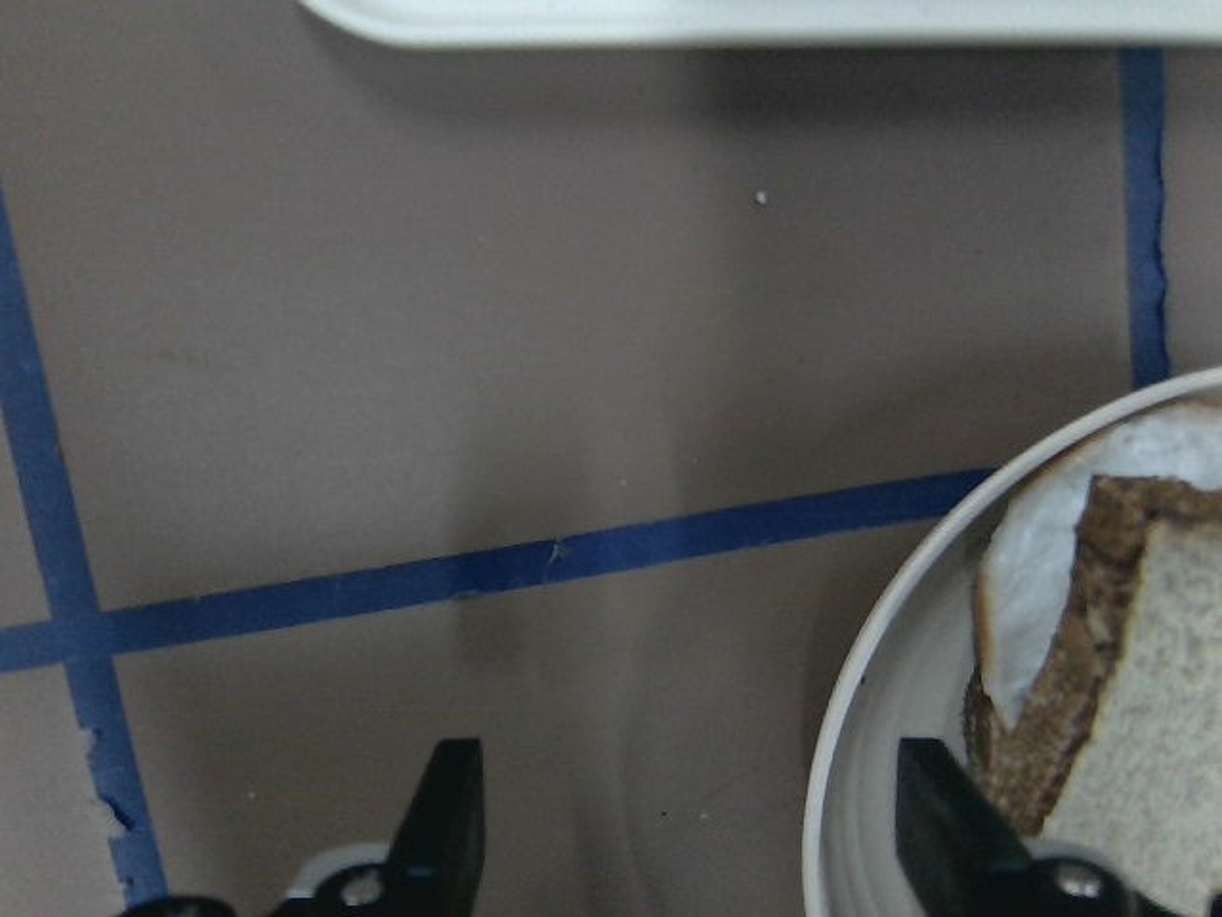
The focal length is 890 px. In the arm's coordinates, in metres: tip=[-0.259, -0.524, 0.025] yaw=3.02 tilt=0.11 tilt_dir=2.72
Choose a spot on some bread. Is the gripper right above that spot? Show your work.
Bread: pixel (1146, 726)
Spot straight below the gripper: (653, 692)
Error right in the picture ≈ 0.081 m
Error up in the picture ≈ 0.009 m, after correcting for the viewing angle (in raw pixels, the point is below the landing spot)
Picture right, in the arm's axes = (cos(yaw), sin(yaw)) = (cos(3.02), sin(3.02)) = (-0.993, 0.121)
Picture up, in the arm's axes = (-sin(yaw), cos(yaw)) = (-0.121, -0.993)
Move = error right × picture right + error up × picture up = 0.081 × (-0.993, 0.121) + 0.009 × (-0.121, -0.993) = (-0.082, 0.001) m
Goal = tip + move = (-0.259, -0.524) + (-0.082, 0.001) = (-0.341, -0.523) m
Length of the move = √((-0.082)² + 0.001²) = 0.082 m
Lined up (within 0.02 m)? 0.082 ≥ 0.02, so no
